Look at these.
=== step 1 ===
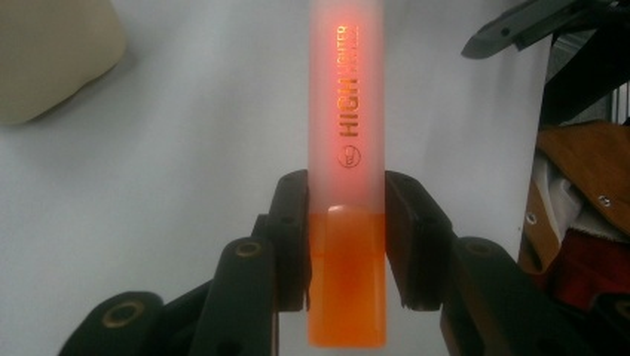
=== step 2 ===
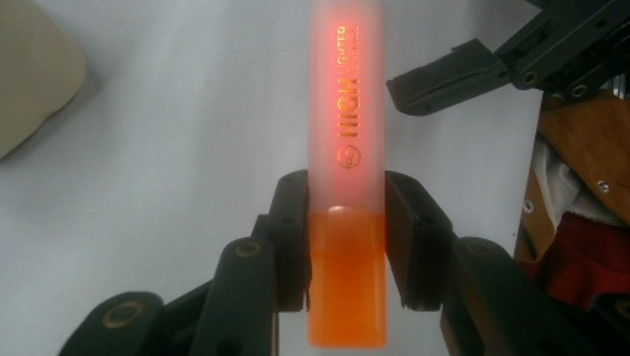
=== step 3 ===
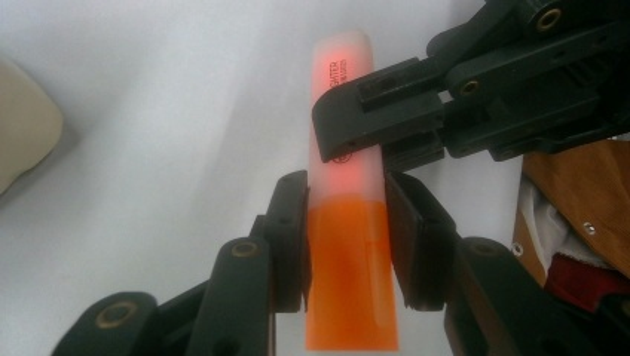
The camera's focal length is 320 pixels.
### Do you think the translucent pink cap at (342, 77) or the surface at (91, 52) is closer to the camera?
The translucent pink cap at (342, 77)

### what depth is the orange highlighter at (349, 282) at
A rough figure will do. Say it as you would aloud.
Eight centimetres

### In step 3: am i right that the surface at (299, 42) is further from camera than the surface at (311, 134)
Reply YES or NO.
YES

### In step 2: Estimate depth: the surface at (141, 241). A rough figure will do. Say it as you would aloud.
Sixteen centimetres

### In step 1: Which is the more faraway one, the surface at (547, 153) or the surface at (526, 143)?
The surface at (547, 153)

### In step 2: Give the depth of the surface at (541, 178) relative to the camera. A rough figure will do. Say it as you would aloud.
Twenty-five centimetres

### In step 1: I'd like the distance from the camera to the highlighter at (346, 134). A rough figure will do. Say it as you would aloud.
Eight centimetres

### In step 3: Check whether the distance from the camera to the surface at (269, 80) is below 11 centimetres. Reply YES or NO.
NO

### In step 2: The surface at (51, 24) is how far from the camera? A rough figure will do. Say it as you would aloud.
Thirteen centimetres

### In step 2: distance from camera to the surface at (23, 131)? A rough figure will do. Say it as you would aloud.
Fourteen centimetres

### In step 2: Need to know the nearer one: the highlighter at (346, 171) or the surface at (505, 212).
The highlighter at (346, 171)

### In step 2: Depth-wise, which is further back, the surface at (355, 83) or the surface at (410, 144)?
The surface at (410, 144)

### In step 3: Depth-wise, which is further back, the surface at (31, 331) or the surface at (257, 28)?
The surface at (257, 28)

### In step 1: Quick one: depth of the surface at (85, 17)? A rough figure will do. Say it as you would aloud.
Fourteen centimetres

